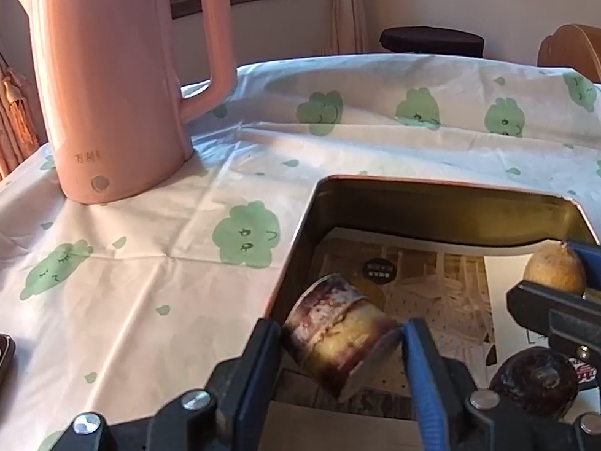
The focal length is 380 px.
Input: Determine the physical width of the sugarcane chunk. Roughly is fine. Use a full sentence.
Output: For the sugarcane chunk, the width is 32 mm.
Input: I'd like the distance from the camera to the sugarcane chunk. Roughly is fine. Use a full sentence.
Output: The sugarcane chunk appears at a camera distance of 106 mm.
